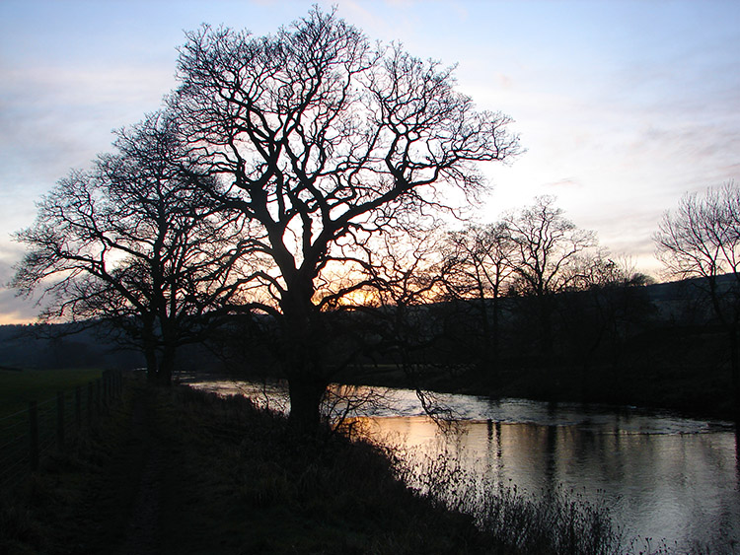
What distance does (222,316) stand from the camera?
14922 mm

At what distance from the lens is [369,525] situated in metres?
8.09

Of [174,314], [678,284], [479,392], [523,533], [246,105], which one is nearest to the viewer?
[523,533]

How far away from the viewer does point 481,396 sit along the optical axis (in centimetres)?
4059

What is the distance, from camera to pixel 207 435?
575 inches

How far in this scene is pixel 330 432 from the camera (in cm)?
1200

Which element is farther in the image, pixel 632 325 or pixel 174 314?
pixel 632 325

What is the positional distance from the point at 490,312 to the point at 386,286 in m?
4.27

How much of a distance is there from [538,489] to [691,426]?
43.1 feet

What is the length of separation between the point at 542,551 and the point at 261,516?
14.0ft

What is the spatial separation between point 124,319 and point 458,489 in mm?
14624

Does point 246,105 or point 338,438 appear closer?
point 338,438

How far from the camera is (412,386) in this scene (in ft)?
45.2

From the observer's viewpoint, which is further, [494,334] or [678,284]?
[678,284]

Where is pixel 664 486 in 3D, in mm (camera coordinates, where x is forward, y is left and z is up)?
(14805, -7656, -5438)

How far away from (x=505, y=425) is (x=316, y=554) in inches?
820

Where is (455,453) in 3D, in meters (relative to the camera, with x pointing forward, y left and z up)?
(18.30, -2.74, -5.67)

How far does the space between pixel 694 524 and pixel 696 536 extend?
794 millimetres

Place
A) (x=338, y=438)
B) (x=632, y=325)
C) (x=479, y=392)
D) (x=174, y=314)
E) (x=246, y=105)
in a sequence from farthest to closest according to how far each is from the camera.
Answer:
(x=632, y=325)
(x=479, y=392)
(x=174, y=314)
(x=246, y=105)
(x=338, y=438)

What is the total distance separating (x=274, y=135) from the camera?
15977mm

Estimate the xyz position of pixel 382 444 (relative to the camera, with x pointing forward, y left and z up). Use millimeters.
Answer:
(15242, -330, -4463)

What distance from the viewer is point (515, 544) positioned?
357 inches

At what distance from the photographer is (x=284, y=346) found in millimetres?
13336
